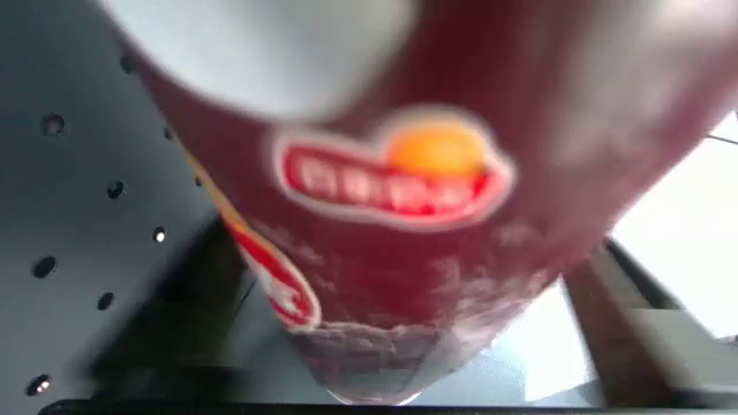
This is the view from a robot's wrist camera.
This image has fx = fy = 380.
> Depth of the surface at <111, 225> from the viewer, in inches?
Approximately 3.9 inches.
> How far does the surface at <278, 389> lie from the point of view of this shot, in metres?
Approximately 0.165 metres.
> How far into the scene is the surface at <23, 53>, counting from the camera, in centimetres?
Approximately 7.0 centimetres.
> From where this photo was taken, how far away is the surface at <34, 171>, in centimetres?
Approximately 7.8 centimetres.
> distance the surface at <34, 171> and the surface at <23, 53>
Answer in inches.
Approximately 0.9 inches.
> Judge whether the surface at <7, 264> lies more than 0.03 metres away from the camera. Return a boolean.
True
